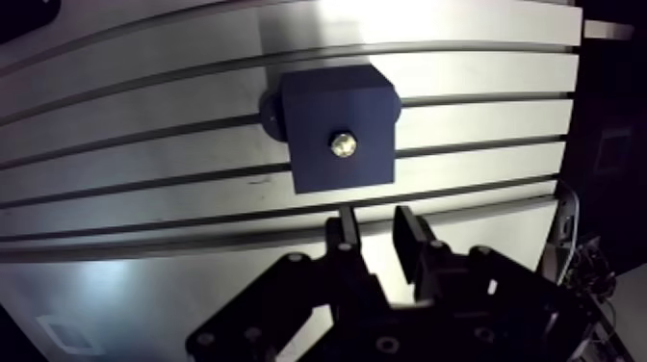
The picture puts the slotted aluminium table at (144, 197) at a depth of 0.344 m.
Subtracting the depth of the dark blue block at (332, 100) from that of pixel (29, 88) gives 0.038 m.
Between pixel (609, 333) and pixel (138, 90), the more distant from the lens is pixel (609, 333).
